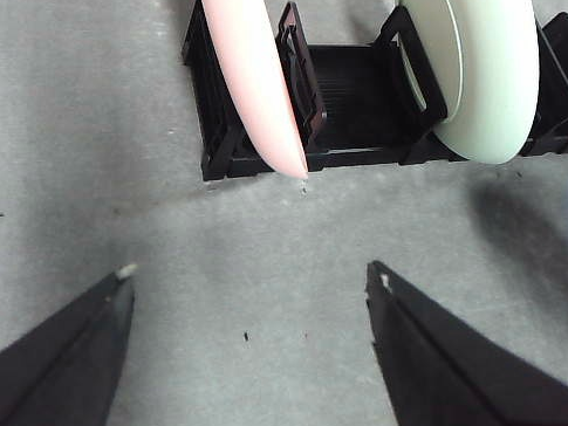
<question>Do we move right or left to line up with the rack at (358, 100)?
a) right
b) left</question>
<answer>a</answer>
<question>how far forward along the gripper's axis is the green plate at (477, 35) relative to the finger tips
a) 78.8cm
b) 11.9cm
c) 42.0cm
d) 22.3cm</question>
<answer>d</answer>
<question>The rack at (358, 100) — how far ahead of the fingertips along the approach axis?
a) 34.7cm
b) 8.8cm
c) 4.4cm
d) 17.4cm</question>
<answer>a</answer>
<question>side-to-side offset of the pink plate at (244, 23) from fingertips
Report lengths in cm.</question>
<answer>left 0.5cm</answer>
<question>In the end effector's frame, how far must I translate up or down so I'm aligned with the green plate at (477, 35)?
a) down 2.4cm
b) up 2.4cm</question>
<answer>b</answer>
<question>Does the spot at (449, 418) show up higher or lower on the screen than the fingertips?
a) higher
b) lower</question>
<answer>b</answer>
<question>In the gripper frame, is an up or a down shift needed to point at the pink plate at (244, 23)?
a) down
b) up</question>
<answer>b</answer>
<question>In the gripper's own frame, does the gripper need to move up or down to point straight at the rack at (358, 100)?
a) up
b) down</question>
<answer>b</answer>
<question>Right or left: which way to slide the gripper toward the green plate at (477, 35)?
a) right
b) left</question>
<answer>a</answer>
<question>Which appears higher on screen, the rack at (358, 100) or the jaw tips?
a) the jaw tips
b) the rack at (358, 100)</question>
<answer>b</answer>
